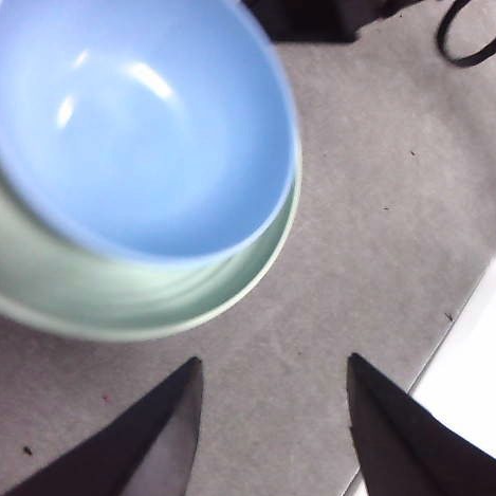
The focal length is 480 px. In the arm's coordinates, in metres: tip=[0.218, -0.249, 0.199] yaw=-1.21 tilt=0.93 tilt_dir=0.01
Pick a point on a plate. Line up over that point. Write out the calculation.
Plate: pixel (57, 291)
Spot straight below the gripper: (148, 448)
Offset right in the picture ≈ -0.060 m
Offset up in the picture ≈ 0.062 m
Picture right, in the arm's axes = (cos(yaw), sin(yaw)) = (cos(-1.21), sin(-1.21)) = (0.353, -0.936)
Picture up, in the arm's axes = (-sin(yaw), cos(yaw)) = (0.936, 0.353)
Move = offset right * picture right + offset up * picture up = -0.060 * (0.353, -0.936) + 0.062 * (0.936, 0.353) = (0.037, 0.078) m
Target = tip + move = (0.218, -0.249) + (0.037, 0.078) = (0.255, -0.171) m
Distance to move = sqrt(0.037^2 + 0.078^2) = 0.086 m
Lined up already (within 0.02 m)? 0.086 >= 0.02, so no
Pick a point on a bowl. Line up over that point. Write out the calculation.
Bowl: pixel (131, 116)
Spot straight below the gripper: (148, 448)
Offset right in the picture ≈ -0.042 m
Offset up in the picture ≈ 0.163 m
Picture right, in the arm's axes = (cos(yaw), sin(yaw)) = (cos(-1.21), sin(-1.21)) = (0.353, -0.936)
Picture up, in the arm's axes = (-sin(yaw), cos(yaw)) = (0.936, 0.353)
Move = offset right * picture right + offset up * picture up = -0.042 * (0.353, -0.936) + 0.163 * (0.936, 0.353) = (0.138, 0.097) m
Target = tip + move = (0.218, -0.249) + (0.138, 0.097) = (0.356, -0.152) m
Distance to move = sqrt(0.138^2 + 0.097^2) = 0.169 m
Lined up already (within 0.02 m)? 0.169 >= 0.02, so no
